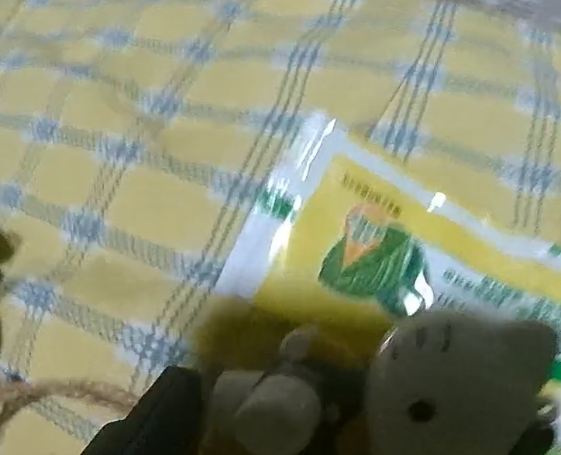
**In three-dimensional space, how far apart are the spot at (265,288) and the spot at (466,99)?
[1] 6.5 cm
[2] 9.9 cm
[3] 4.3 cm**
2

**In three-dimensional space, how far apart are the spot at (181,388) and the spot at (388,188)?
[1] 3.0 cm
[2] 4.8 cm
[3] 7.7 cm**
3

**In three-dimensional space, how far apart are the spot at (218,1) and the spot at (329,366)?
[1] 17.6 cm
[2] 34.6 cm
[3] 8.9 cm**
1

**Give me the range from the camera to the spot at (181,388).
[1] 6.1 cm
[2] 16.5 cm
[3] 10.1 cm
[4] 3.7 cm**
3

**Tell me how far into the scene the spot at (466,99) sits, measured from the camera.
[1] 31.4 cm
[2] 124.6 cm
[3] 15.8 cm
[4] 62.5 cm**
3

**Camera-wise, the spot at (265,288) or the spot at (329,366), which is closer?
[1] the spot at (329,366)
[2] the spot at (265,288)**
1

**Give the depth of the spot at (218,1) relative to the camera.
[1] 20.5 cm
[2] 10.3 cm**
1

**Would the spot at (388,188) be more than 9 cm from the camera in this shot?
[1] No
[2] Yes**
2

